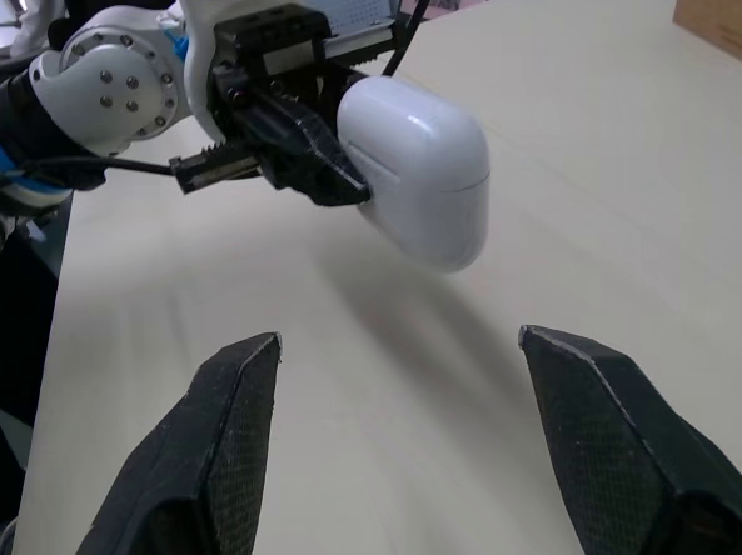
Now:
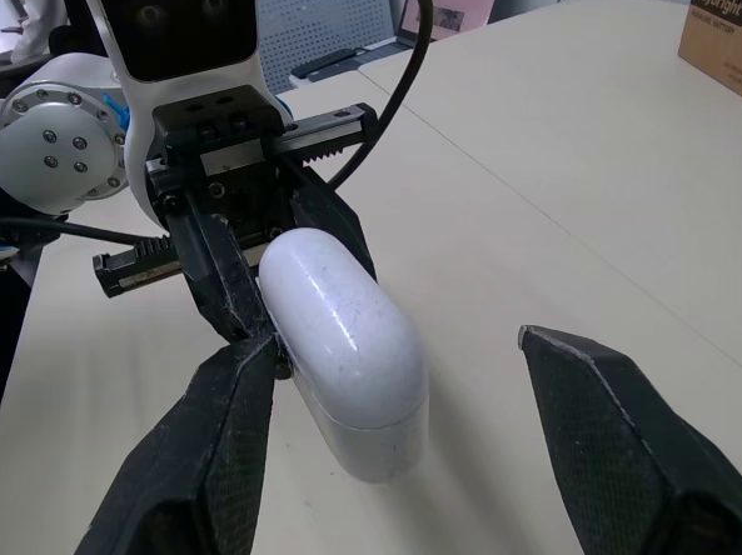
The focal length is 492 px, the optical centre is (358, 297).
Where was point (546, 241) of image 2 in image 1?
[553, 187]
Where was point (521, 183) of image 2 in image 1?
[527, 139]
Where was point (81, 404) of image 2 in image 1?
[130, 340]
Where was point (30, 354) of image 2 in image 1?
[76, 301]
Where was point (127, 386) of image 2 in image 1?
[171, 323]
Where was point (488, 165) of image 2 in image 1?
[496, 125]
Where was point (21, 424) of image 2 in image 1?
[75, 359]
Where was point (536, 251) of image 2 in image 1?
[544, 196]
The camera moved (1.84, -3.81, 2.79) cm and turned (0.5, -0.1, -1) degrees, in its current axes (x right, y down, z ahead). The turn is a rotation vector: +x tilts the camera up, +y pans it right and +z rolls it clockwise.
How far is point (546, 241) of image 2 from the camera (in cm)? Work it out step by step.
Match in image 1: (553, 187)
Lens distortion: small
Corrected for the turn = (553, 187) rotated by (-0.5, 0.1, 1) degrees = (555, 195)
Parallax in y = 195 - 241 = -46 px
Pixels from centre = 195 - 297 = -102 px
Depth = (focal length × move down - pixels from centre × move ahead) / parallax = (492 × (-3.81) - (-102) × 2.79) / (-46) = (-1874.52 - (-284.58)) / (-46) = -1589.94 / (-46) = 34.6 cm
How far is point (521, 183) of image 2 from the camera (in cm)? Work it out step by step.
Match in image 1: (527, 139)
Lens distortion: small
Corrected for the turn = (527, 139) rotated by (-0.5, 0.1, 1) degrees = (530, 147)
Parallax in y = 147 - 183 = -36 px
Pixels from centre = 147 - 297 = -150 px
Depth = (focal length × move down - pixels from centre × move ahead) / parallax = (492 × (-3.81) - (-150) × 2.79) / (-36) = (-1874.52 - (-418.5)) / (-36) = -1456.02 / (-36) = 40.4 cm
